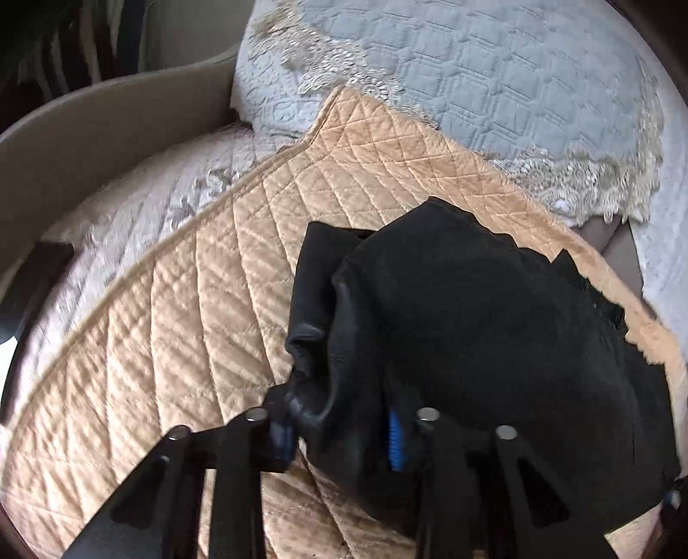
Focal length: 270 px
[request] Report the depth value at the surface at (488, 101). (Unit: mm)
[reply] I'd estimate 237 millimeters.
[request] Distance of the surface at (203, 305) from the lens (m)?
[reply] It's 0.140 meters away.
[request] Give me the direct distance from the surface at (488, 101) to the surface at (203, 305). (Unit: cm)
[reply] Roughly 38.8 centimeters.
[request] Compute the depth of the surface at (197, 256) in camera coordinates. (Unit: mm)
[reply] Looks like 160 millimeters.
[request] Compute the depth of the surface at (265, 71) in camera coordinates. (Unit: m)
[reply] It's 0.293 meters away.
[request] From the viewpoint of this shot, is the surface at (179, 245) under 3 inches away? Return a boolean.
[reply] False
